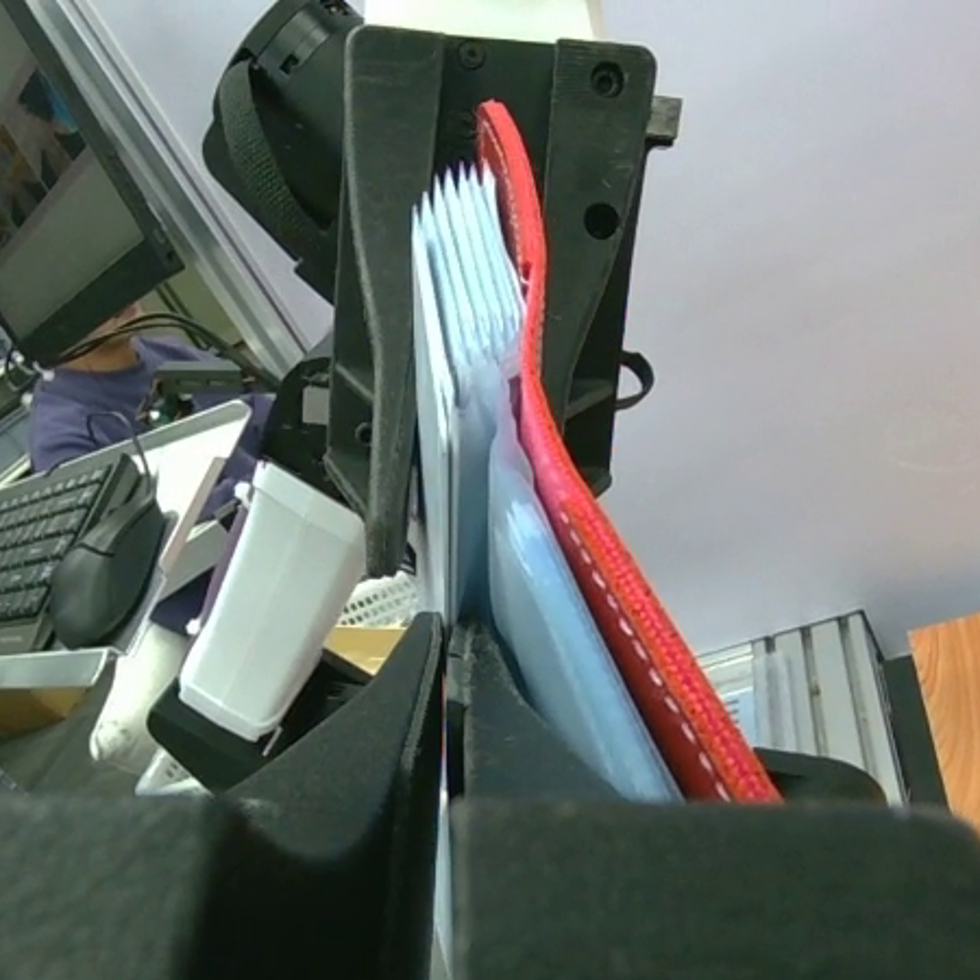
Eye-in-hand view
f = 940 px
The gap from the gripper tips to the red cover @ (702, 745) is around 0.050 metres.
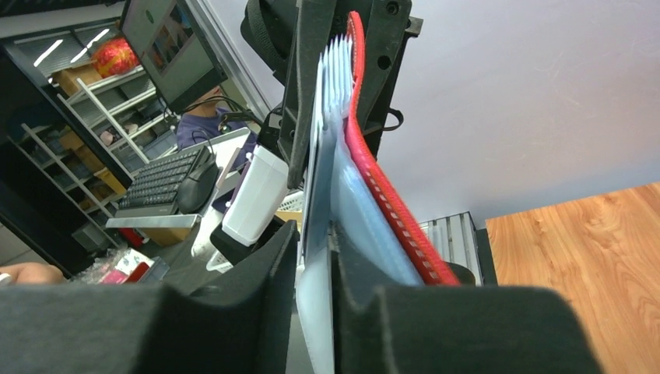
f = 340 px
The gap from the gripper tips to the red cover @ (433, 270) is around 0.067 metres.
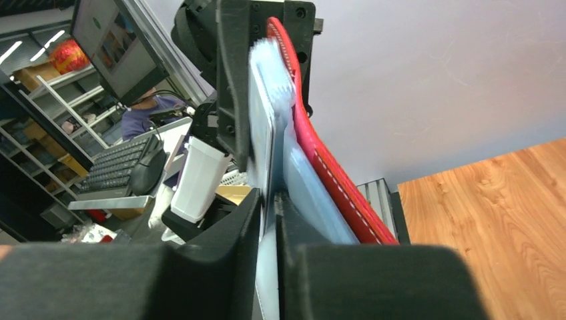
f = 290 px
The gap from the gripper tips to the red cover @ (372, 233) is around 0.060 metres.
